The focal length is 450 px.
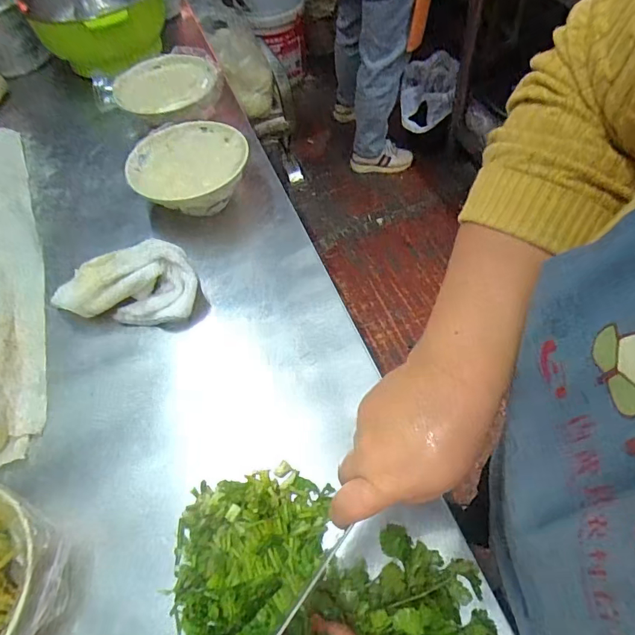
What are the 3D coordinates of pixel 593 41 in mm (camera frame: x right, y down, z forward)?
(141, -140, 229)

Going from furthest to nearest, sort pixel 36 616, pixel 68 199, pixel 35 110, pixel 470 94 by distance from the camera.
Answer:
pixel 470 94 → pixel 35 110 → pixel 68 199 → pixel 36 616

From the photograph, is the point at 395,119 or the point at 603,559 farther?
the point at 395,119

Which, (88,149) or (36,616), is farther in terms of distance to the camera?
(88,149)

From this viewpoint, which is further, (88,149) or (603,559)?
(88,149)

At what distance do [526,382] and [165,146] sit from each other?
23.53 inches

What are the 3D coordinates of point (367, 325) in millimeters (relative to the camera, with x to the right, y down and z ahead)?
(160, 24, 1449)

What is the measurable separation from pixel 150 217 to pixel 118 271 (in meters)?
0.132

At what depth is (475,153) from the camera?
1.914 meters

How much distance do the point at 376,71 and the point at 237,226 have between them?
3.733ft

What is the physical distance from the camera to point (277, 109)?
141.1 centimetres

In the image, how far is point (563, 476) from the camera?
0.218 metres

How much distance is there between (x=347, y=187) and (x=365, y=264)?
37.1 cm

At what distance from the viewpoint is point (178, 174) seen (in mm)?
623

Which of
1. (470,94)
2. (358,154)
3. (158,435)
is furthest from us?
(358,154)

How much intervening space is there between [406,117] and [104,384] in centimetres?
161.2

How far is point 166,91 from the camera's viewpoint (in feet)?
2.388

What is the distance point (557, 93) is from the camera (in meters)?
0.252

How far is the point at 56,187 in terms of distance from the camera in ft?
2.316

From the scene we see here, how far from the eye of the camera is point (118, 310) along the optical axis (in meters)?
0.551

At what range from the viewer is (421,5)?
4.820 ft

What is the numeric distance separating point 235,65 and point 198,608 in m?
1.264

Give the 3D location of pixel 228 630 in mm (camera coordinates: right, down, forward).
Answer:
(-71, 249, 359)
